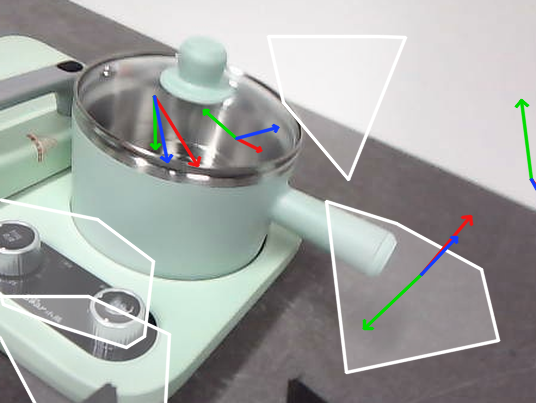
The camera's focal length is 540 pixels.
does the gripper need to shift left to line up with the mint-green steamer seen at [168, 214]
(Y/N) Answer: Y.
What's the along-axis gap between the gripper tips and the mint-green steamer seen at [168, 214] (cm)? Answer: Roughly 21.9 cm.
